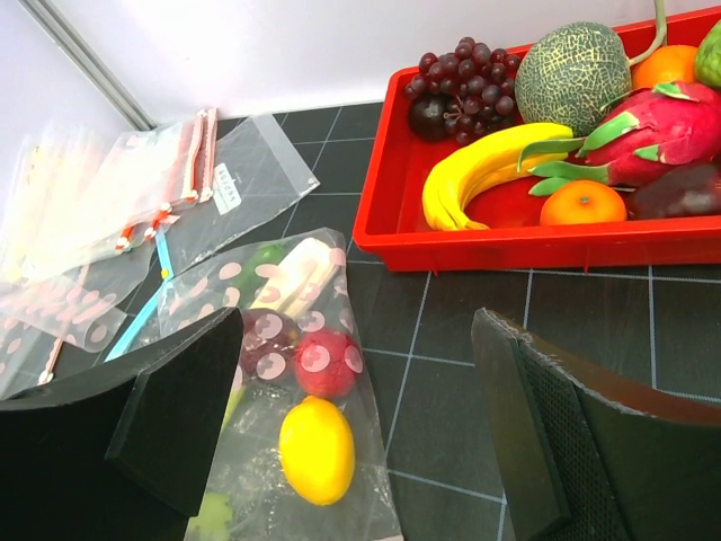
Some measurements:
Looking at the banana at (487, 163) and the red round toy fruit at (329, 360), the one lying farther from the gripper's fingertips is the banana.
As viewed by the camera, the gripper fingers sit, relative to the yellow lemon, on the right.
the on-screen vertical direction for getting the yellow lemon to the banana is up
